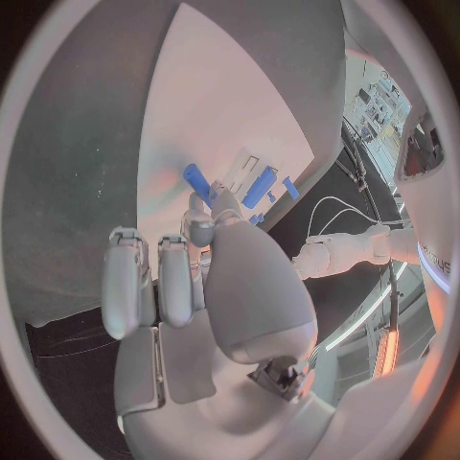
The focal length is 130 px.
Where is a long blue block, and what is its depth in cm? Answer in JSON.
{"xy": [259, 187], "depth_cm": 18.5}
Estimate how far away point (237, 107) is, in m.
0.098
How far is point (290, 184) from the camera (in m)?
0.262
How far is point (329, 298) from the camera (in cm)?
73.9
